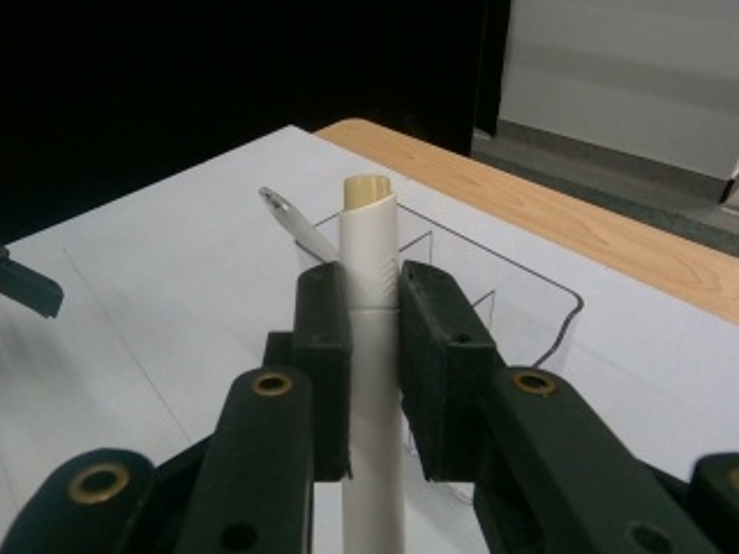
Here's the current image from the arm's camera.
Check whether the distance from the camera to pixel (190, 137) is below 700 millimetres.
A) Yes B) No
B) No
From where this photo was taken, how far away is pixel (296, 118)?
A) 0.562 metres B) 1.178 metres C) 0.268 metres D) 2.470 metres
B) 1.178 metres
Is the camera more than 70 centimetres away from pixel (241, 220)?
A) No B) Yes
A) No
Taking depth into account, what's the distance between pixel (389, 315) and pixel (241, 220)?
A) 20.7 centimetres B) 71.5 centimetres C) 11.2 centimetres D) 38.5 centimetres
D) 38.5 centimetres
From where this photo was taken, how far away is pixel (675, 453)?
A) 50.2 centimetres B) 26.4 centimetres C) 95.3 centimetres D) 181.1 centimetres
B) 26.4 centimetres
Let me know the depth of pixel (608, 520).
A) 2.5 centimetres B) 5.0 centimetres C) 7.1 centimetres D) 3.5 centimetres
B) 5.0 centimetres
